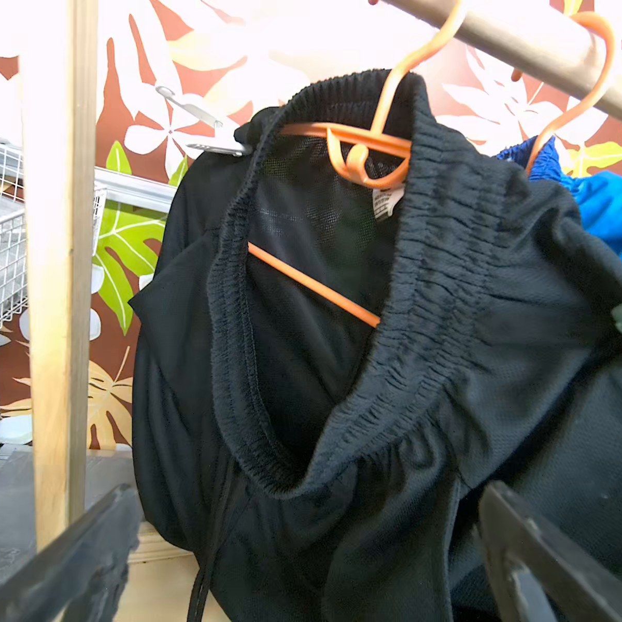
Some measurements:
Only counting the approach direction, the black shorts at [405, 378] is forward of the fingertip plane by 7.8 cm.
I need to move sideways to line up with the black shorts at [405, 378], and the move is 4.9 cm right.
